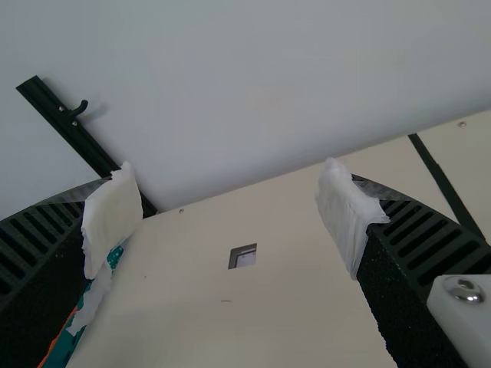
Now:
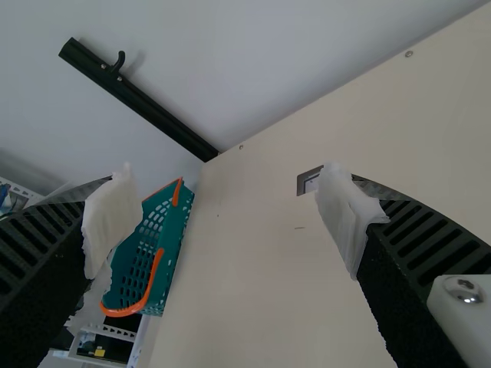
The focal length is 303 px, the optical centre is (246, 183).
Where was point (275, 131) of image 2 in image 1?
[216, 203]
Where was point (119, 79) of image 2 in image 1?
[74, 124]
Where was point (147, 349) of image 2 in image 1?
out of view
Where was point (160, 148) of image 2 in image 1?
hidden
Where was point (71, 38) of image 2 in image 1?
[35, 76]
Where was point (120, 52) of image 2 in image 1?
[84, 101]
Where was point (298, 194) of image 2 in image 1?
[230, 267]
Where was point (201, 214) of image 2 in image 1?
[127, 272]
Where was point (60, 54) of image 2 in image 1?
[18, 88]
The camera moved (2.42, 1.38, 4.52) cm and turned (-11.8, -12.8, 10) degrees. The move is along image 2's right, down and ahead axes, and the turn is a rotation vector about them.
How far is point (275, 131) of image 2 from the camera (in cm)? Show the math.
Match in image 1: (216, 203)
Lens distortion: small
With the camera's turn undone = (216, 203) rotated by (11.8, 12.8, -10) degrees = (282, 139)
Shift in y = 139 − 131 = 8 px, too small to triangulate
Estimated depth ≈ 74.8 cm
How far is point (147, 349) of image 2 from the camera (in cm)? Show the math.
Match in image 1: out of view, so can't triangulate
Estimated depth ≈ 67.9 cm
